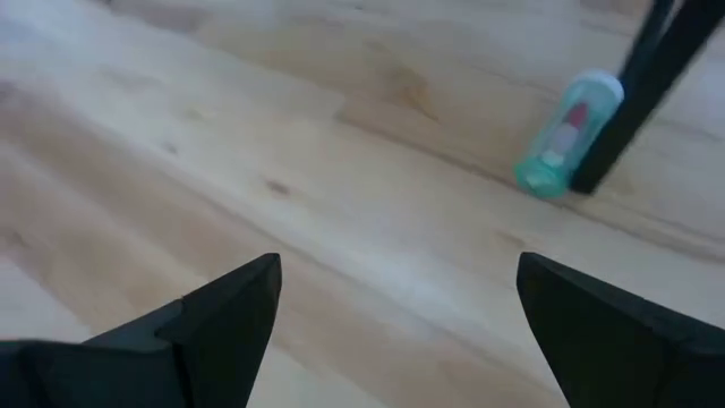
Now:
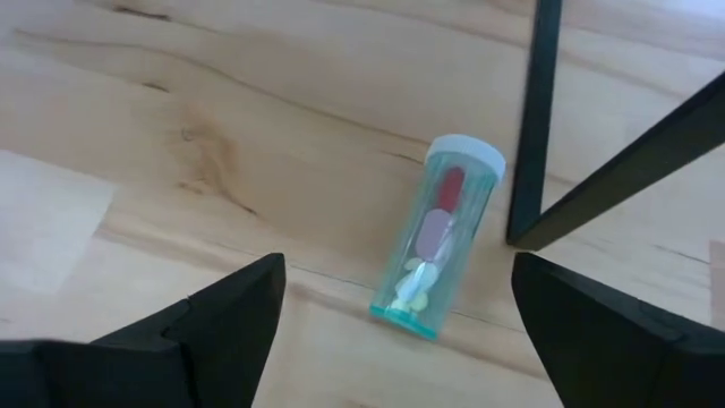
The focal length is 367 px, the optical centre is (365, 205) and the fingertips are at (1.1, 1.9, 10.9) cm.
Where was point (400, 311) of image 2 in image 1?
[547, 164]
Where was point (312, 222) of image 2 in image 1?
[474, 128]
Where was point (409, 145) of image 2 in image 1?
[546, 92]
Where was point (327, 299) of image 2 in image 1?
[482, 170]
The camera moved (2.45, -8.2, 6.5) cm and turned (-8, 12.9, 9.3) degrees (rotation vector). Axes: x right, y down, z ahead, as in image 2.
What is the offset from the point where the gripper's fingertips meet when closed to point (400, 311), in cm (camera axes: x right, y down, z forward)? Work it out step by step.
Match in image 1: (547, 164)
Lens distortion: small
With the camera's turn undone = (547, 164) rotated by (8, -12.9, -9.3) degrees = (445, 95)
Disparity in y = 95 - 311 = -216 px
Pixels from centre = 95 - 205 = -110 px
Depth = (focal length * move down - pixels from centre * move ahead) / disparity = (367 * (-8.2) - (-110) * 6.5) / (-216) = (-3009.4 - (-715)) / (-216) = -2294.4 / (-216) = 10.6 cm
Right of the camera = (x - centre x) * depth / focal length = (400 - 365) * 10.6 / 367 = 1.0 cm
Down from the camera = (y - centre y) * depth / focal length = (311 - 205) * 10.6 / 367 = 3.1 cm
Offset = (right, down, depth) - fingertips = (1.0, 3.1, 10.6) - (1.1, 1.9, 10.9) = (-0.1, 1.2, -0.3) cm
Between the fingers? maybe
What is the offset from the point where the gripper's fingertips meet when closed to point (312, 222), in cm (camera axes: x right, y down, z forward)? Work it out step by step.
Match in image 1: (474, 128)
Lens distortion: small
With the camera's turn undone = (474, 128) rotated by (8, -12.9, -9.3) degrees = (373, 66)
Disparity in y = 66 - 222 = -156 px
Pixels from centre = 66 - 205 = -139 px
Depth = (focal length * move down - pixels from centre * move ahead) / disparity = (367 * (-8.2) - (-139) * 6.5) / (-156) = (-3009.4 - (-903.5)) / (-156) = -2105.9 / (-156) = 13.5 cm
Right of the camera = (x - centre x) * depth / focal length = (312 - 365) * 13.5 / 367 = -1.9 cm
Down from the camera = (y - centre y) * depth / focal length = (222 - 205) * 13.5 / 367 = 0.6 cm
Offset = (right, down, depth) - fingertips = (-1.9, 0.6, 13.5) - (1.1, 1.9, 10.9) = (-3.0, -1.3, 2.6) cm
Between the fingers? no
